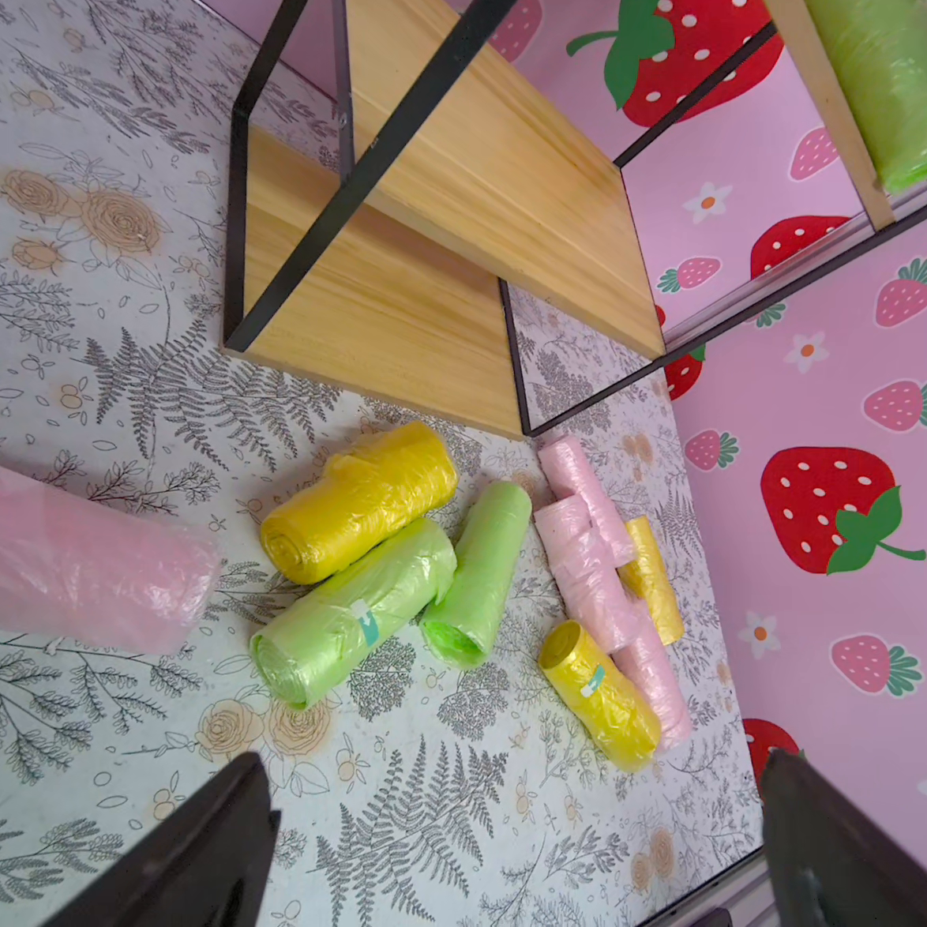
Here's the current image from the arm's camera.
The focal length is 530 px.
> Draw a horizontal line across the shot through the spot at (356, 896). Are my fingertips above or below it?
The fingertips appear above the spot at (356, 896) in the shot.
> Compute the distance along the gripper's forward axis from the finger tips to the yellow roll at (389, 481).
It's 261 millimetres.
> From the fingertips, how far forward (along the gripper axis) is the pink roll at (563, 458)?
Estimated 420 millimetres.
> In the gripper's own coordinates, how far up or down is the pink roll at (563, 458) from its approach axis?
In the tool frame, the vertical correction needed to align with the pink roll at (563, 458) is 143 millimetres down.
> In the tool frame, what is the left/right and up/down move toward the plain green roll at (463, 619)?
To line the gripper up with the plain green roll at (463, 619) in its own frame, it should move 45 millimetres left and 172 millimetres down.
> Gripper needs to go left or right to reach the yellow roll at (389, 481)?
Left, judging by the image.
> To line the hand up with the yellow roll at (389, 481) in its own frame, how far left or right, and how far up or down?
To center the yellow roll at (389, 481) on the tool axis, the gripper moves 94 millimetres left and 83 millimetres down.
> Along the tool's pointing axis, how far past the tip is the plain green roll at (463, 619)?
About 232 millimetres, forward only.
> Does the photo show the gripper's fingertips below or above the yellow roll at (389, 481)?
The gripper's fingertips appear below the yellow roll at (389, 481) in the photo.
